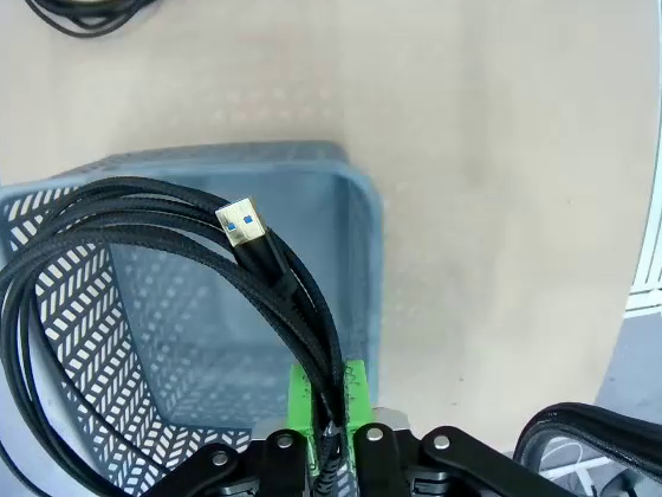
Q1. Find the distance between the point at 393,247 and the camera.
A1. 33.6 cm

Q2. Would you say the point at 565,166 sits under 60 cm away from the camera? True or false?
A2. true

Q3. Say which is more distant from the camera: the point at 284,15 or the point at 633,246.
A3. the point at 633,246

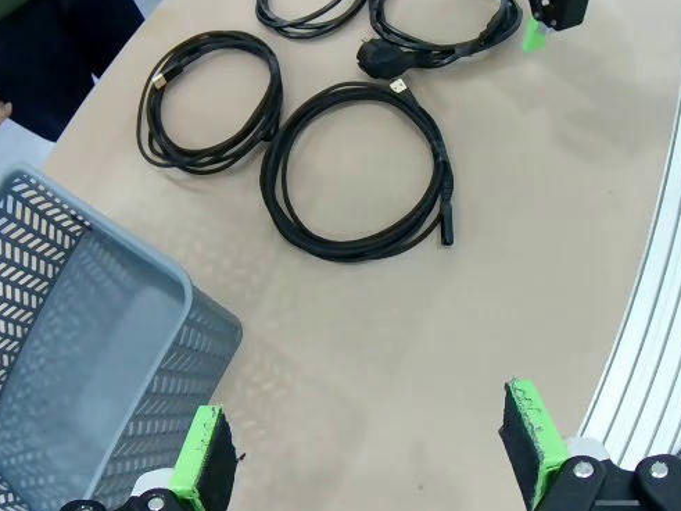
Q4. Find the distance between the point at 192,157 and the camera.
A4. 45.0 cm

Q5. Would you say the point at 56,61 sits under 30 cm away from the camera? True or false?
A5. false

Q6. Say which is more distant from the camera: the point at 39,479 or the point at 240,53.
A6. the point at 240,53

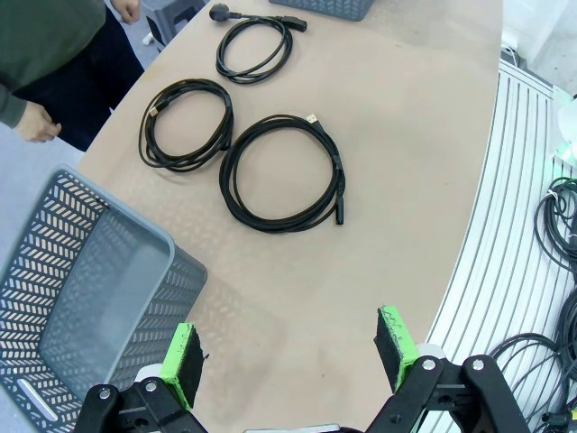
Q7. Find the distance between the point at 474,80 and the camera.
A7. 46.1 cm

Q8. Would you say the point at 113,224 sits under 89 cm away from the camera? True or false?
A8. true

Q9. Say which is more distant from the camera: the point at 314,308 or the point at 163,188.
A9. the point at 163,188

